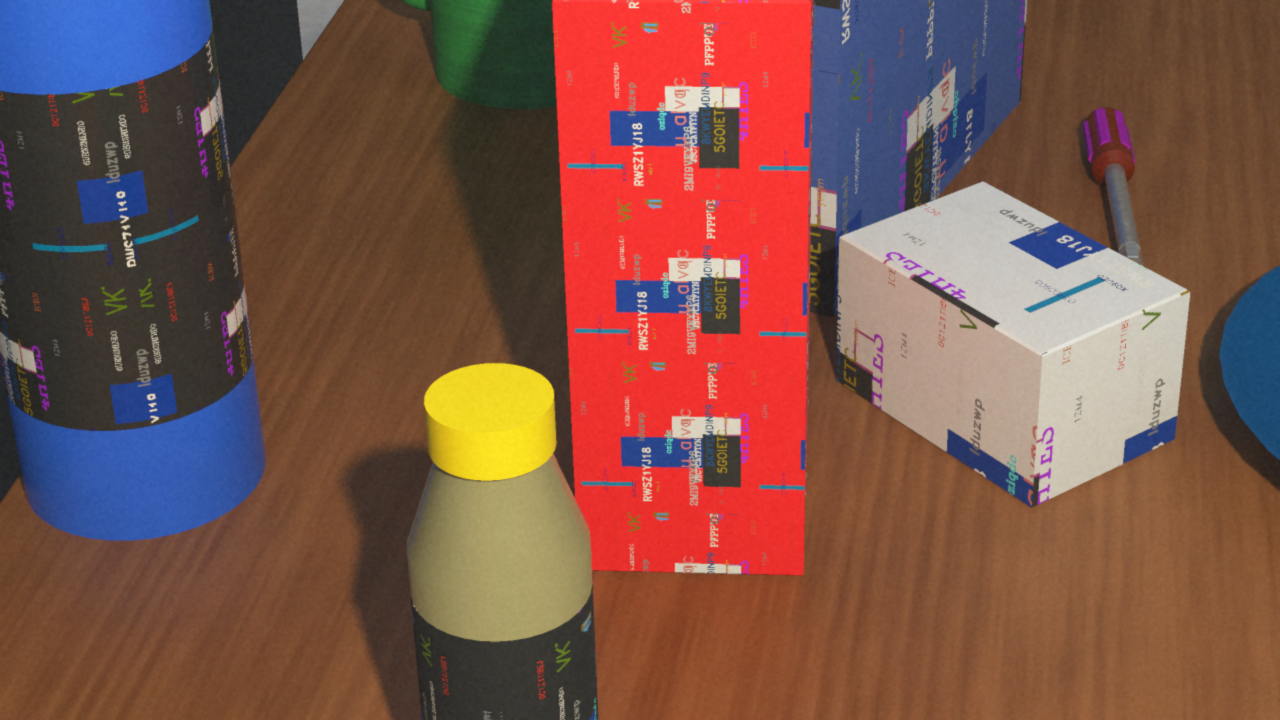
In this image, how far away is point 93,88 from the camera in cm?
67.9

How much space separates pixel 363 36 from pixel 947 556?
1.455 ft

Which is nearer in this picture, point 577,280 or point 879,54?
point 577,280

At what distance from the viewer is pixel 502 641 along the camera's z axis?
1.904 feet

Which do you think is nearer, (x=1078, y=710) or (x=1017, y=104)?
(x=1078, y=710)

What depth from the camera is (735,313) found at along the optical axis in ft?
2.251

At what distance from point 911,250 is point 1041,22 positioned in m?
0.317

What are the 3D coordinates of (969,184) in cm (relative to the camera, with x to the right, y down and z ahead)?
(12.5, -6.7, 94.2)

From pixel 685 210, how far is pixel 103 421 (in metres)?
0.192

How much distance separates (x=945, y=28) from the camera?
2.942ft

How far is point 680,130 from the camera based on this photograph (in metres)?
0.658

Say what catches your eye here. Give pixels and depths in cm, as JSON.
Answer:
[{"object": "screwdriver", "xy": [1114, 172], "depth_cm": 92.1}]

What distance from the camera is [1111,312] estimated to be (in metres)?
0.749

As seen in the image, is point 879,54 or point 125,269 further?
point 879,54

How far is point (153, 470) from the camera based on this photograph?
0.745 m

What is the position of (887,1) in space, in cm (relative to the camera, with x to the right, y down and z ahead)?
(8.4, -12.1, 83.6)

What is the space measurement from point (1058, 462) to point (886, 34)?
17.2 cm

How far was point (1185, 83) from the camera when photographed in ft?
3.324
